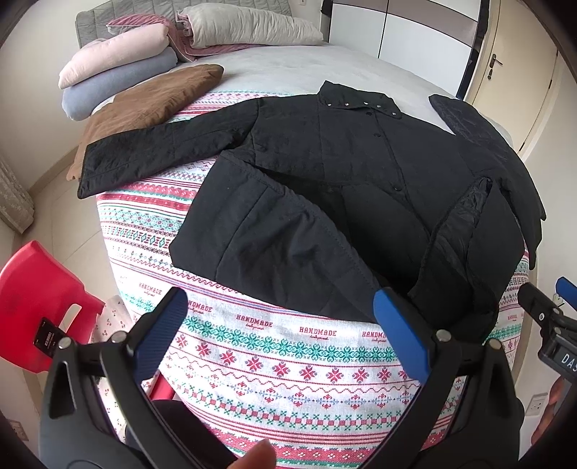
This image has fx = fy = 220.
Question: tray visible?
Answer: no

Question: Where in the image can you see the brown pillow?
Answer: [151, 101]

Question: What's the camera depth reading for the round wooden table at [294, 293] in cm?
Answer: not in frame

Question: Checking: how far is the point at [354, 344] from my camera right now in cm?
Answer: 20.5

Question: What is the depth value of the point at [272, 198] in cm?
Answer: 20.4

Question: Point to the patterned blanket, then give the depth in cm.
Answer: [288, 360], 19.9 cm

